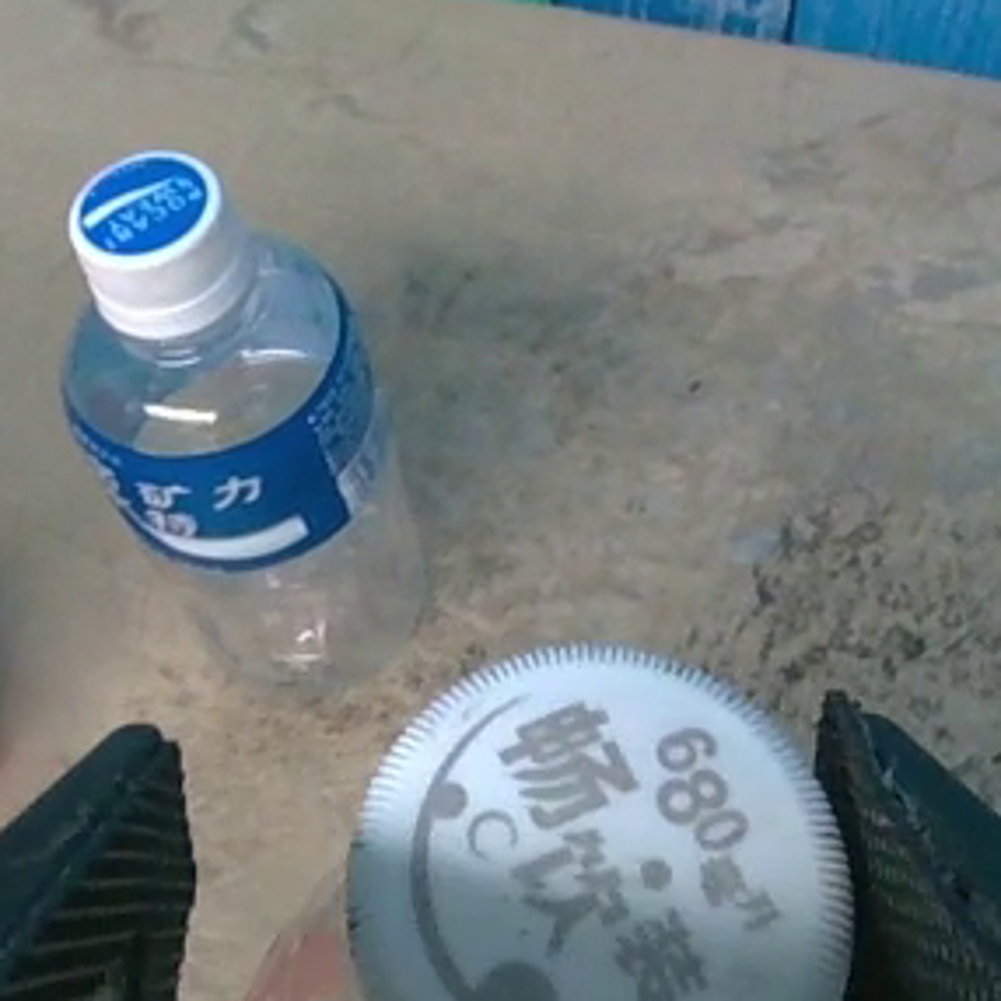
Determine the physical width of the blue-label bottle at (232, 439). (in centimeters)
about 5.9 centimeters
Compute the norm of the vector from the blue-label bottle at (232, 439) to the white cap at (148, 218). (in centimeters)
about 4.8 centimeters
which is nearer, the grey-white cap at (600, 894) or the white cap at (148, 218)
the grey-white cap
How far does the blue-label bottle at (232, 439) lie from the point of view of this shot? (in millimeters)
about 273 millimeters
